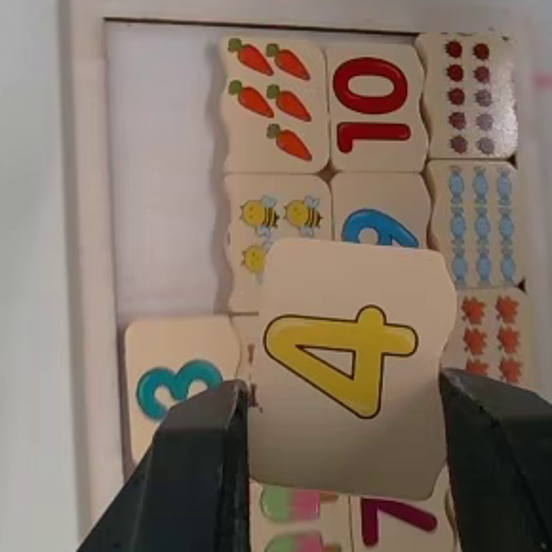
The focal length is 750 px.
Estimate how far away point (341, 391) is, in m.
0.10
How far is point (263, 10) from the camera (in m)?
0.20
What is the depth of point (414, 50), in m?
0.20
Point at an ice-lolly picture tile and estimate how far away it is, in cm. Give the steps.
Position in the image: (271, 103)
Edges: (272, 39), (276, 172)
Apparent size = sqrt((276 - 272)**2 + (172 - 39)**2) = 133 px
Actual size ~ 3.5 cm
Distance from the camera = focal length * actual size / apparent size = 750 * 3.5 / 133 = 19.7 cm
